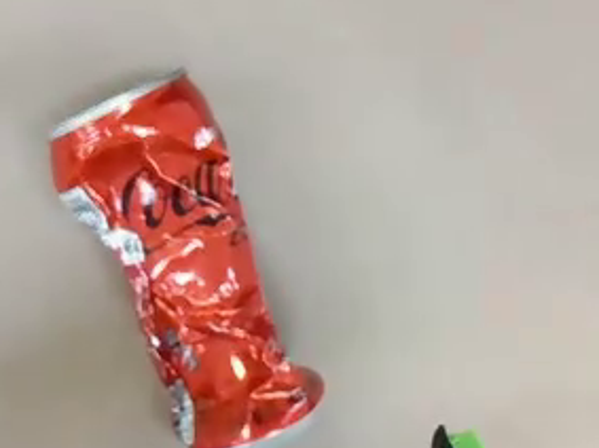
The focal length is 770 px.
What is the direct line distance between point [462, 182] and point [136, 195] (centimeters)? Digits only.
13.5
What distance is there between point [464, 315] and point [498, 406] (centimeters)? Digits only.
4.3
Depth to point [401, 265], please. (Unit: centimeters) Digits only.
29.2
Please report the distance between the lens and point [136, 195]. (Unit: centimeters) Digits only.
22.5
